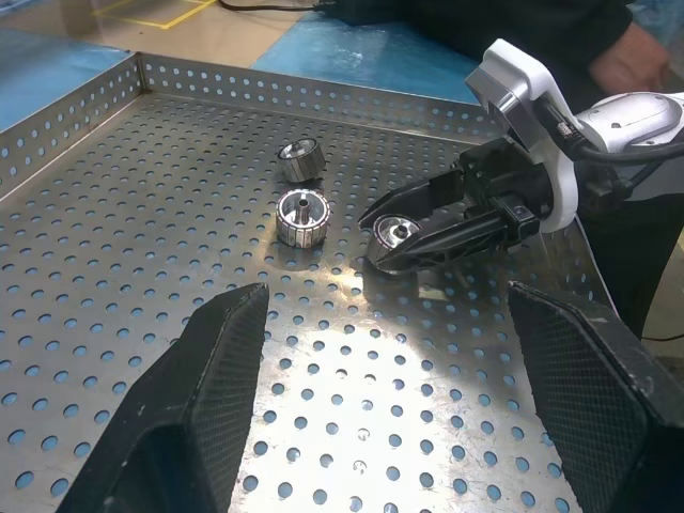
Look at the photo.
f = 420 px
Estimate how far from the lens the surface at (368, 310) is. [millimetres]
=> The distance between the lens and the surface at (368, 310) is 249 mm.
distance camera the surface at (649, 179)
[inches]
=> From the viewpoint of this photo, the surface at (649, 179) is 9.9 in away.
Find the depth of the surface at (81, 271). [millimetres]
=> The depth of the surface at (81, 271) is 249 mm.
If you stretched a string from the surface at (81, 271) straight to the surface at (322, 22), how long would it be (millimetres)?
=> Going straight from the surface at (81, 271) to the surface at (322, 22) covers 615 mm.
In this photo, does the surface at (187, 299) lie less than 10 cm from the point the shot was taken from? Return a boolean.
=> False
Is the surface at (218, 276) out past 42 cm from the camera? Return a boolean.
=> False
